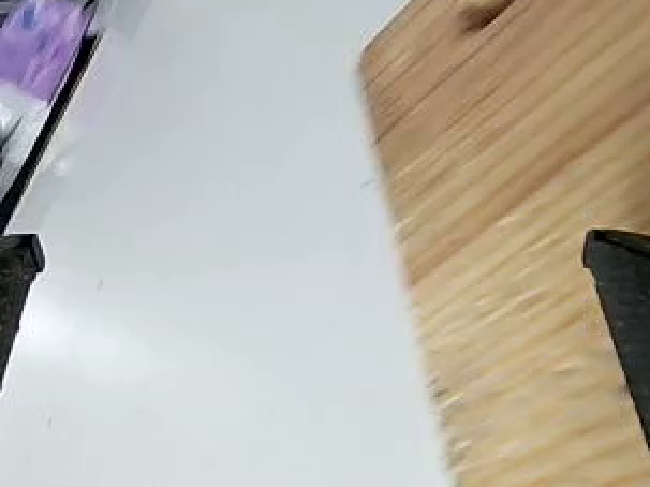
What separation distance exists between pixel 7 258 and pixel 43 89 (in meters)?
0.621

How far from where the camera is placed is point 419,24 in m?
0.167

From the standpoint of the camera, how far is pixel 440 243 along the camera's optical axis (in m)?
0.131

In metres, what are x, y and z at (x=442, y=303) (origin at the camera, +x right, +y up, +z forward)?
(0.022, -0.011, 0.125)

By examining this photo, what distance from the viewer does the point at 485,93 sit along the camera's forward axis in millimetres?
138

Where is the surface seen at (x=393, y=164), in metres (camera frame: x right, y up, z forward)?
(0.016, 0.019, 0.152)

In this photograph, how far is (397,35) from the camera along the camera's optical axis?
174 millimetres

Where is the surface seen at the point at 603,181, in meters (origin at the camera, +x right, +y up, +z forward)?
(0.046, 0.010, 0.109)

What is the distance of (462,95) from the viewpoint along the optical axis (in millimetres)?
143

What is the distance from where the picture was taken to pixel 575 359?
102 mm

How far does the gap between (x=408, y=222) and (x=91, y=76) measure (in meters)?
0.470

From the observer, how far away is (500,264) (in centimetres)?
11.8

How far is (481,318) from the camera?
0.385 ft

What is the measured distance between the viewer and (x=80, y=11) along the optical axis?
24.95 inches
